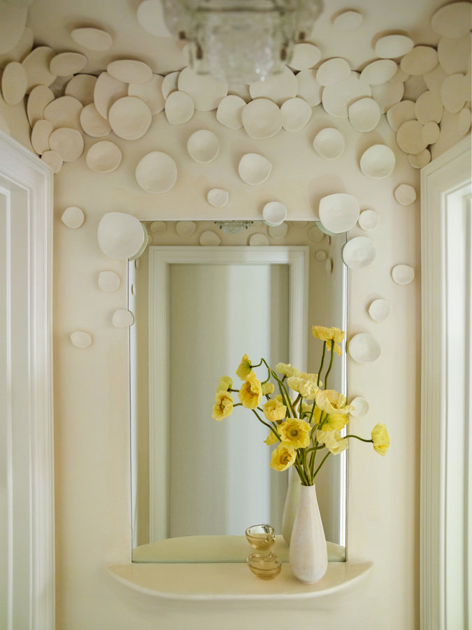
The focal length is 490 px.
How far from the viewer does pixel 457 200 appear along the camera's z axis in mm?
1349

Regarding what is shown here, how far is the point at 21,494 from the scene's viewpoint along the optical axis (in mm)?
1354

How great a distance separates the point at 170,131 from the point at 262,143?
0.28 meters

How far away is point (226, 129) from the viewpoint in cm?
145

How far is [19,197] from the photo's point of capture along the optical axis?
1340 millimetres

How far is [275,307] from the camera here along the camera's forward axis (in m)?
1.50

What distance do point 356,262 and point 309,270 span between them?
14 centimetres

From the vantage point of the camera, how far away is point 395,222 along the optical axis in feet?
4.80

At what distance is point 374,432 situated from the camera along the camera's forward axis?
131cm

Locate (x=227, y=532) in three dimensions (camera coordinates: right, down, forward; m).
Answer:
(-0.03, 0.67, 1.50)

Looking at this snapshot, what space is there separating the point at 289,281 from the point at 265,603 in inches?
37.7

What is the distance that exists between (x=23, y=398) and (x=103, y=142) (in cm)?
77

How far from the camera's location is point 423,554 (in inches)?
56.7

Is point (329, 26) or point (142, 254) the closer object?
point (329, 26)

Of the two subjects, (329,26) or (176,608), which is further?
(176,608)

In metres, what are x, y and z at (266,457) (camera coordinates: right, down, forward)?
(0.09, 0.44, 1.50)

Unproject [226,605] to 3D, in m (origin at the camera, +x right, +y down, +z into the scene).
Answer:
(-0.03, 0.85, 1.44)

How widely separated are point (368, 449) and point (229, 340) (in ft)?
1.76

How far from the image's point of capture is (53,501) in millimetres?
1447

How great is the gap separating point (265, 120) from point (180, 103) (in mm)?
252

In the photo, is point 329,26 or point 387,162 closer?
point 329,26
